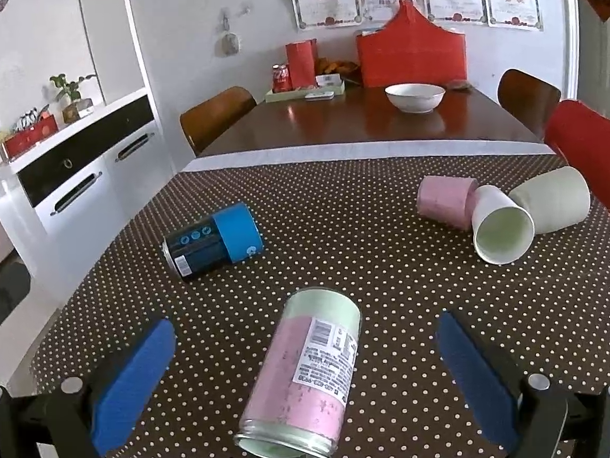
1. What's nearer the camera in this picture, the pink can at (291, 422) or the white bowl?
the pink can
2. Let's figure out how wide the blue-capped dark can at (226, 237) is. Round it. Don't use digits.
two inches
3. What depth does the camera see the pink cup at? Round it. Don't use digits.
fifteen inches
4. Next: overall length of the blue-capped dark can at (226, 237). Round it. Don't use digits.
five inches
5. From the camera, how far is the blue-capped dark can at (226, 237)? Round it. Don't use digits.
fifteen inches
